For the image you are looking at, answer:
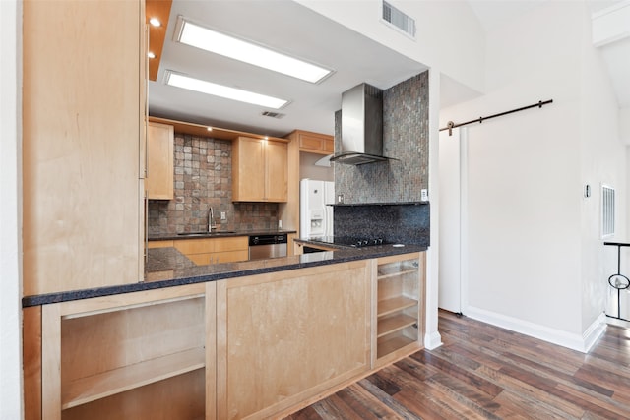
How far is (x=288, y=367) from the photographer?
1.66m

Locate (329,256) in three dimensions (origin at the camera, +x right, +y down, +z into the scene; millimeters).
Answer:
(98, 319, 1902)

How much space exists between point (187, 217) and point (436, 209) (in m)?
3.51

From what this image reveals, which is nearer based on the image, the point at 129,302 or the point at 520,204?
the point at 129,302

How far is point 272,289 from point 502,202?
2.67 metres

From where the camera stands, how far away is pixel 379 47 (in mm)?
2150

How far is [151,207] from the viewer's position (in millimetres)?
3988

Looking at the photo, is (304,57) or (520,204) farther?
(520,204)

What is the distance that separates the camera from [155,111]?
3.70 meters

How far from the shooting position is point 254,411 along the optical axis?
153cm

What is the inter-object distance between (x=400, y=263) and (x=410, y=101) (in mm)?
1546

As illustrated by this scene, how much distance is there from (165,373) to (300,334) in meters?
0.73

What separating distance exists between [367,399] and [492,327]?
1.89 metres

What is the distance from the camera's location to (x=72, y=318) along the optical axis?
111 centimetres

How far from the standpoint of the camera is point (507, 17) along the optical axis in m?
2.87

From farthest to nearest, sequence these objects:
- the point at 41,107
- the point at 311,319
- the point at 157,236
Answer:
the point at 157,236 → the point at 311,319 → the point at 41,107

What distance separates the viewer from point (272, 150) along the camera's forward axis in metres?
4.65

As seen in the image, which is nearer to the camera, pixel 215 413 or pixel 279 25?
pixel 215 413

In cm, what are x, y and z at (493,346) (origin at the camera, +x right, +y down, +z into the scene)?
(160, 123, 248)

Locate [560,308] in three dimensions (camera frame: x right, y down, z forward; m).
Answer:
(2.25, 0.90, 2.53)

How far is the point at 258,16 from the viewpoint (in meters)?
1.83

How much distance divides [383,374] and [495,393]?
0.72 m

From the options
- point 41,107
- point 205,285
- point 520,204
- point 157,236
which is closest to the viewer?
point 41,107
